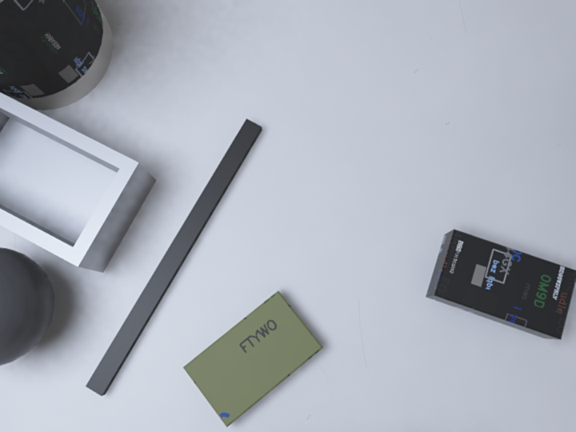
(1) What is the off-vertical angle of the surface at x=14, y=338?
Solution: approx. 27 deg
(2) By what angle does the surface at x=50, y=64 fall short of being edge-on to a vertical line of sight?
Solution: approx. 0 deg
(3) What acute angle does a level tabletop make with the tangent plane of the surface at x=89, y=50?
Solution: approx. 90 deg
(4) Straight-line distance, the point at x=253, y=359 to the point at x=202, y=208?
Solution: approx. 75 mm
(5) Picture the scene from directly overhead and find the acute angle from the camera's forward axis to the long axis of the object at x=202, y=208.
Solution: approx. 34 deg
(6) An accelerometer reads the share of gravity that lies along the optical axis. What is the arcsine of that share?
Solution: approx. 79 deg
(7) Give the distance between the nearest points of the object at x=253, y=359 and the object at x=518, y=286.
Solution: approx. 54 mm
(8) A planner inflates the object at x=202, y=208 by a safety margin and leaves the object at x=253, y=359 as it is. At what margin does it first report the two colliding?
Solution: approx. 26 mm
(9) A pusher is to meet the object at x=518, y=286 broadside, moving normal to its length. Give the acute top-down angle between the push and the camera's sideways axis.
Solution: approx. 66 deg
